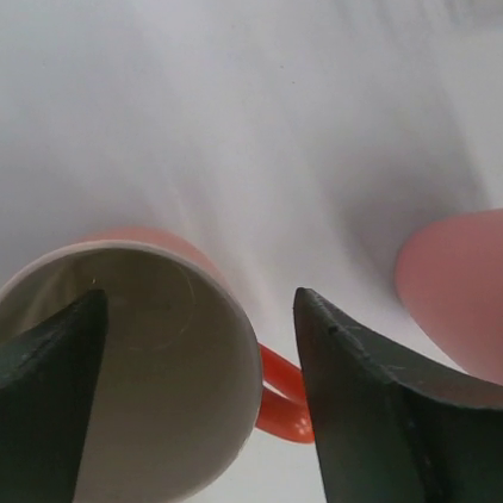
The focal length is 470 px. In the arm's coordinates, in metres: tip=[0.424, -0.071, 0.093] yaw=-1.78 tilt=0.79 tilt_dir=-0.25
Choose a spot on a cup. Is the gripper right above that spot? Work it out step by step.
Cup: at (182, 396)
Spot straight below the gripper: (193, 267)
Error right in the picture ≈ -0.006 m
Error up in the picture ≈ -0.044 m
Picture right, in the arm's axes = (cos(yaw), sin(yaw)) = (cos(-1.78), sin(-1.78)) = (-0.208, -0.978)
Picture up, in the arm's axes = (-sin(yaw), cos(yaw)) = (0.978, -0.208)
Move = error right × picture right + error up × picture up = -0.006 × (-0.208, -0.978) + (-0.044) × (0.978, -0.208) = (-0.042, 0.015) m
Target = tip + move = (0.424, -0.071) + (-0.042, 0.015) = (0.382, -0.056) m
Distance to move = √((-0.042)² + 0.015²) = 0.045 m
Lined up (within 0.02 m)? 0.045 ≥ 0.02, so no
